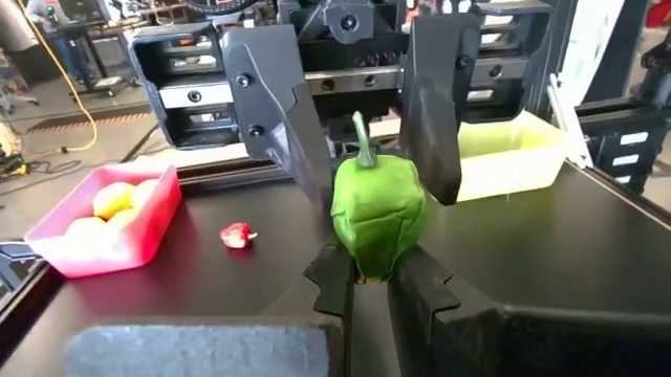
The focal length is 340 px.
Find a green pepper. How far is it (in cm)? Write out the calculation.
Location: (379, 209)
Opposite edges: (333, 191), (425, 201)
Span in the image = √((425 - 333)² + (201 - 191)²) = 93 px
True span ≈ 2.3 cm
Distance from the camera = focal length × true span / span in the image = 340 × 2.3 / 93 = 8.4 cm
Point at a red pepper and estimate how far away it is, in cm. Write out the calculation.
Location: (236, 235)
Opposite edges: (226, 245), (248, 225)
Span in the image = √((248 - 226)² + (245 - 225)²) = 30 px
True span ≈ 3.8 cm
Distance from the camera = focal length × true span / span in the image = 340 × 3.8 / 30 = 43.1 cm
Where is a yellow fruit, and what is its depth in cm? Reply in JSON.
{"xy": [112, 202], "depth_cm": 47.5}
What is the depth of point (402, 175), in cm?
8.7
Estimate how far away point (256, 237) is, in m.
0.443
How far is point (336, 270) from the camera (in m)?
0.076
